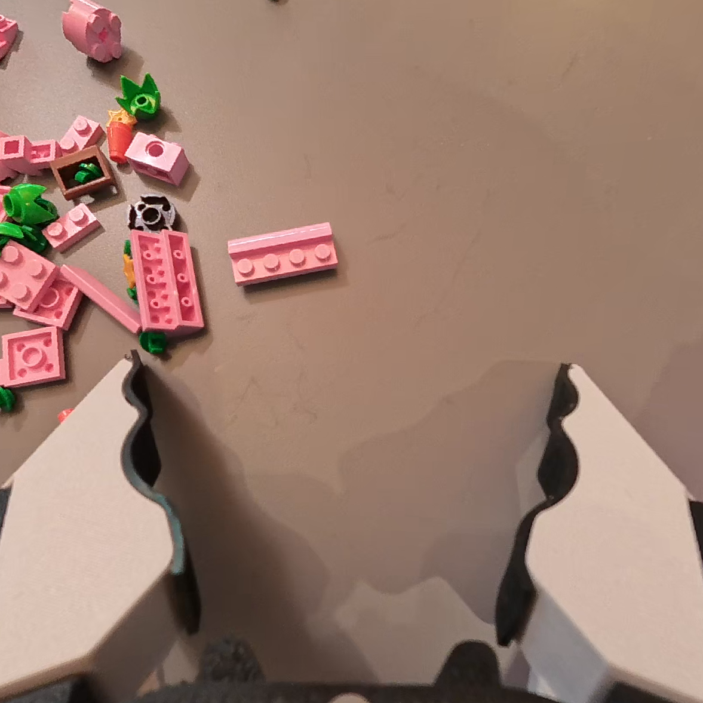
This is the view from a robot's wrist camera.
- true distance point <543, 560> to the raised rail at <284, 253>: 11.4 cm.
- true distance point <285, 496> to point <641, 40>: 20.5 cm.
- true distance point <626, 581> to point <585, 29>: 19.8 cm.
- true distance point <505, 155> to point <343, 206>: 5.9 cm.
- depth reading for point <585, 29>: 18.7 cm.
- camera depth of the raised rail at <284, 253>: 15.3 cm.
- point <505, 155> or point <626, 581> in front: Point <626, 581>.
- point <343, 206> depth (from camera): 16.5 cm.
